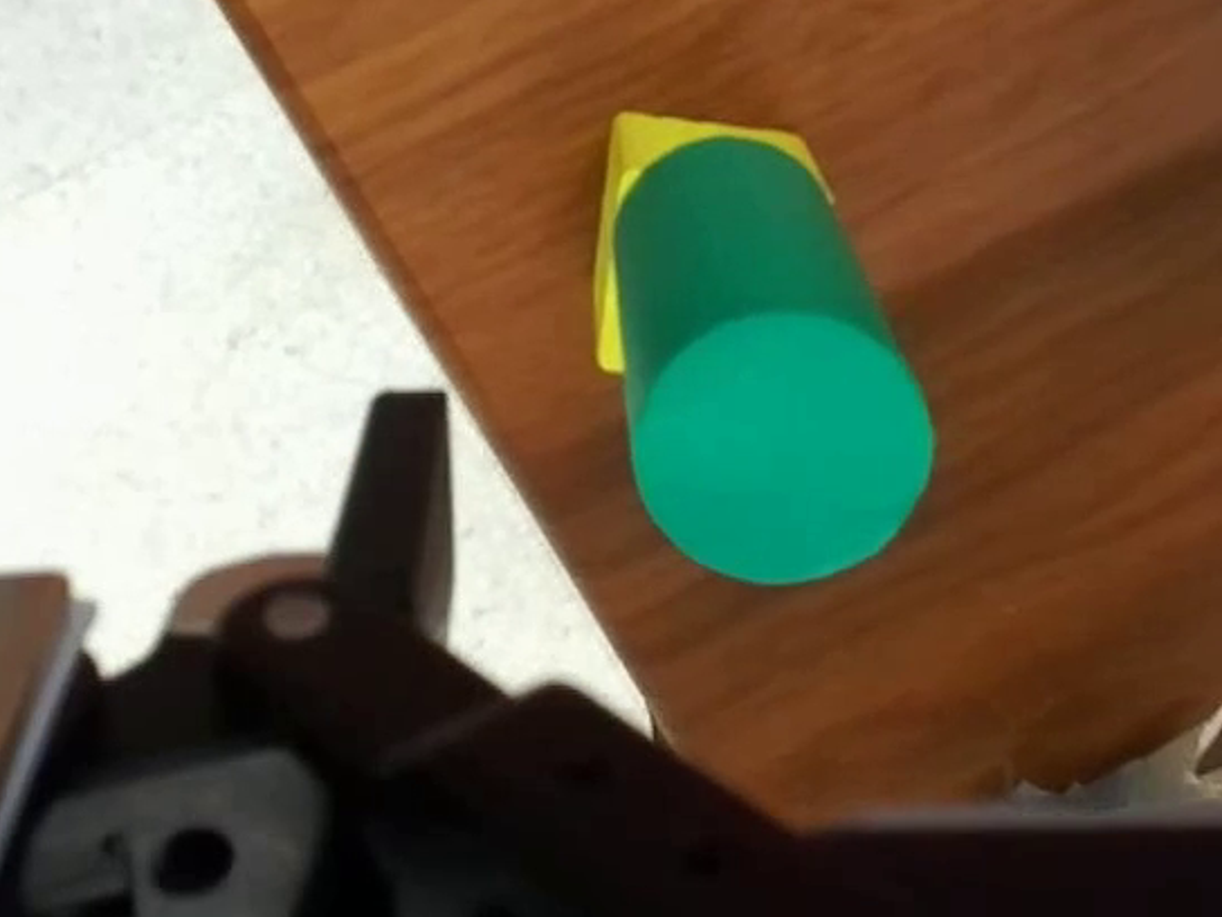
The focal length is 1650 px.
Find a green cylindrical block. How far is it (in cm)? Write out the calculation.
Pixel: (780, 434)
Edge pixels: (629, 424), (875, 303)
Size in pixels = sqrt((875 - 629)**2 + (424 - 303)**2) = 274 px
Real size ~ 2.6 cm
Distance from the camera = focal length * real size / size in pixels = 1650 * 2.6 / 274 = 15.7 cm
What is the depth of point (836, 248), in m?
0.176
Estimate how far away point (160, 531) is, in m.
1.078
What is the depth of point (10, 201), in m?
1.000
